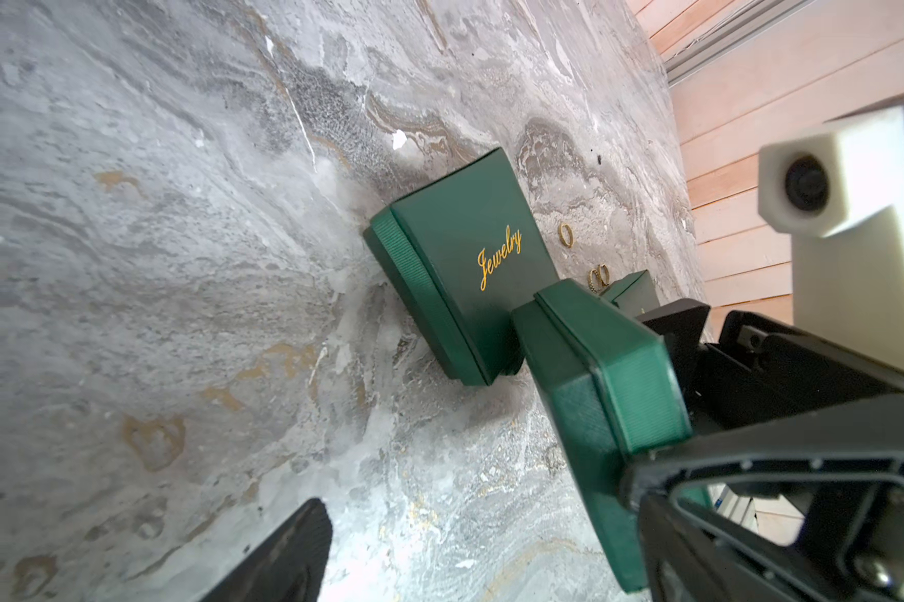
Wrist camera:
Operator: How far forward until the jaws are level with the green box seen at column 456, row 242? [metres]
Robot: 0.086 metres
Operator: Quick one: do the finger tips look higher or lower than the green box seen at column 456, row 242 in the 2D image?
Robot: Lower
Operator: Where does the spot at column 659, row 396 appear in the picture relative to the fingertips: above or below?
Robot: Above
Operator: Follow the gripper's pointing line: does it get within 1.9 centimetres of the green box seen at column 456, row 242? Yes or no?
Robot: No
